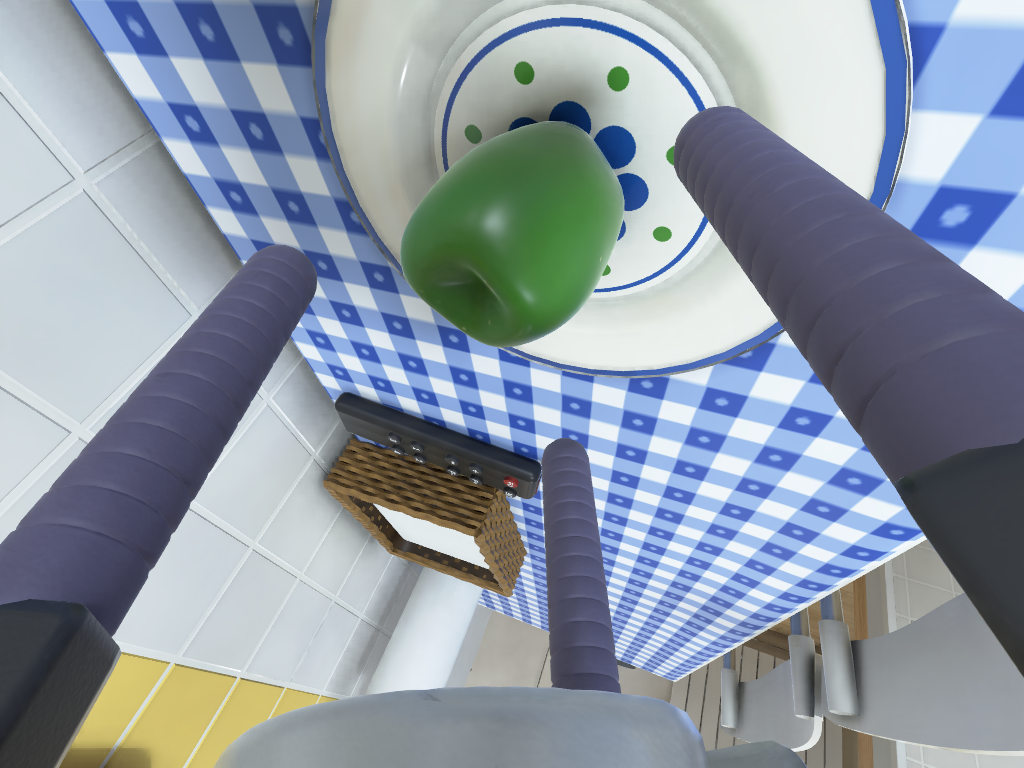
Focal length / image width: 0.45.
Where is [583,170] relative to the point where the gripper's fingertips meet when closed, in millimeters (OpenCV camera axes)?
(21, -45, 11)

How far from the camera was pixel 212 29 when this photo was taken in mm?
210

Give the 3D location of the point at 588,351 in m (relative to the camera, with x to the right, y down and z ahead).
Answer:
(0.041, -0.018, 0.260)

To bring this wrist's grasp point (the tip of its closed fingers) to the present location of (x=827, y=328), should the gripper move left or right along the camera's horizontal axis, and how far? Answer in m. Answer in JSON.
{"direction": "right", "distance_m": 0.033}

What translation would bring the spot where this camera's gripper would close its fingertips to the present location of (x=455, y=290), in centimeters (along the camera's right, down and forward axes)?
(-2.0, -0.9, 2.2)

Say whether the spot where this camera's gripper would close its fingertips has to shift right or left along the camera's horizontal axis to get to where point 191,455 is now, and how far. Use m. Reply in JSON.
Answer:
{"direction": "left", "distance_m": 0.053}

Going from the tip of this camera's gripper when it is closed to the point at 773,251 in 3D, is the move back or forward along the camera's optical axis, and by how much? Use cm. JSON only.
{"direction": "back", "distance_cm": 7.6}

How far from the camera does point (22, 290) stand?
245 mm

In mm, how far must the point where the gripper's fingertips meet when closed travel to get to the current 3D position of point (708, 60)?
99

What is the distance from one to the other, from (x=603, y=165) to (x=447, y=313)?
7.2 cm

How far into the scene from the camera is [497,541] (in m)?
0.511

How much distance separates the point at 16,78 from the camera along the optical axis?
22.4cm

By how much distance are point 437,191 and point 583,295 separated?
0.184ft

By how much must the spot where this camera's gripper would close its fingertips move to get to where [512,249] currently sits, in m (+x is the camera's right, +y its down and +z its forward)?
(-0.001, -0.017, 0.000)

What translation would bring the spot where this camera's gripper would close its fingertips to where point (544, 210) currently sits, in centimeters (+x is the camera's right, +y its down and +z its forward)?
(0.8, -2.9, 0.2)

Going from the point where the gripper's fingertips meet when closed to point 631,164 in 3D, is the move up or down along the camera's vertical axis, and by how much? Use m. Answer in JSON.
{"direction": "up", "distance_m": 0.061}

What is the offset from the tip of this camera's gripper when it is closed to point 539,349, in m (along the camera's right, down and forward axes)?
(0.014, 0.002, 0.134)

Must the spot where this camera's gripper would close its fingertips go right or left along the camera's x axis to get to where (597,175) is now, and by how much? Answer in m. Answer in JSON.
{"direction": "right", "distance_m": 0.026}

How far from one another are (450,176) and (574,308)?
0.185 ft

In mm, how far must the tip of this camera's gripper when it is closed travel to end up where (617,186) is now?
66
